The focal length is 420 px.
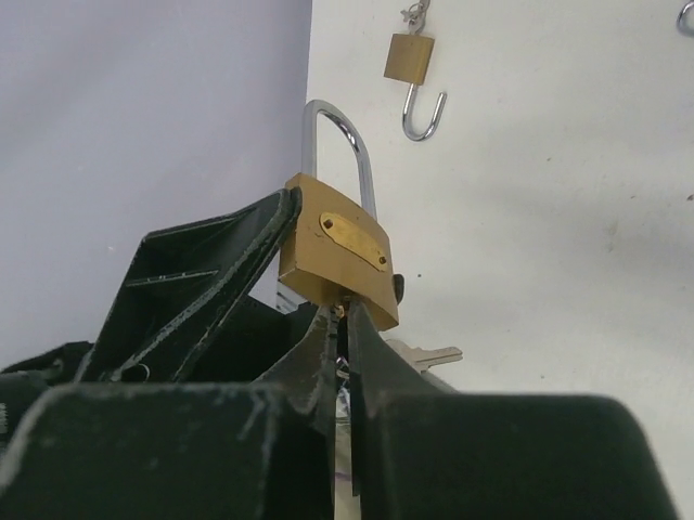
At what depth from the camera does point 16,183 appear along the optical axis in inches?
24.27

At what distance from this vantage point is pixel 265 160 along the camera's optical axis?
80.9 centimetres

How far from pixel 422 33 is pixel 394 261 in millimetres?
274

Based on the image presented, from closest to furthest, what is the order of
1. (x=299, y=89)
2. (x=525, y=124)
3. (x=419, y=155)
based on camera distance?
(x=525, y=124) < (x=419, y=155) < (x=299, y=89)

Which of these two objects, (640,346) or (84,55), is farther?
(84,55)

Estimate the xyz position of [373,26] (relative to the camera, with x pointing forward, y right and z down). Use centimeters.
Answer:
(56.7, 3.4, -32.0)

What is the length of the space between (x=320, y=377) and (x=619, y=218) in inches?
12.61

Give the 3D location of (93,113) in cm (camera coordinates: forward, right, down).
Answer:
(64.4, -39.3, -23.1)

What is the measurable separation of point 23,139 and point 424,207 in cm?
58.5

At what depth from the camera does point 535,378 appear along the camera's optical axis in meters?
0.38

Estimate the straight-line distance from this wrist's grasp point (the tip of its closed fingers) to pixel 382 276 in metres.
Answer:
0.02

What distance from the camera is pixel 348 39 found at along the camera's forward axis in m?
0.62

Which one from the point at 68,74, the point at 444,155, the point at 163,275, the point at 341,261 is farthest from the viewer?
the point at 68,74

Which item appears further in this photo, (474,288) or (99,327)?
(99,327)

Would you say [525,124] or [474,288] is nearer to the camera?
[525,124]

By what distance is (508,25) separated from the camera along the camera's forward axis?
0.39 metres

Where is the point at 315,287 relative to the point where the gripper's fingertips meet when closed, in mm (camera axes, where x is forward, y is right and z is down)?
(-9, -10, -9)

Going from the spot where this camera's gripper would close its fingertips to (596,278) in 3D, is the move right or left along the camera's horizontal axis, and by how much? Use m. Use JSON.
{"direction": "right", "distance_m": 0.199}

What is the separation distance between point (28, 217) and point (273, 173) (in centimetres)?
40.4

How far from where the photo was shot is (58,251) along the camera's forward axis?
66.6 cm

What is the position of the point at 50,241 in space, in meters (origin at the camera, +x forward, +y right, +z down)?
(0.656, -0.469, -0.034)

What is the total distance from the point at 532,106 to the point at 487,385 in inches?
10.71

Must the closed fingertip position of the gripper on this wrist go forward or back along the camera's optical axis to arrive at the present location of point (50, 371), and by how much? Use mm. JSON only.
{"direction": "forward", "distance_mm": 114}

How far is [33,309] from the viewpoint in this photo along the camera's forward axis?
2.193 feet

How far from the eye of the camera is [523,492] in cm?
2.9

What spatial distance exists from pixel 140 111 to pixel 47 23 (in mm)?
154

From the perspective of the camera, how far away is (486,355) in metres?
0.43
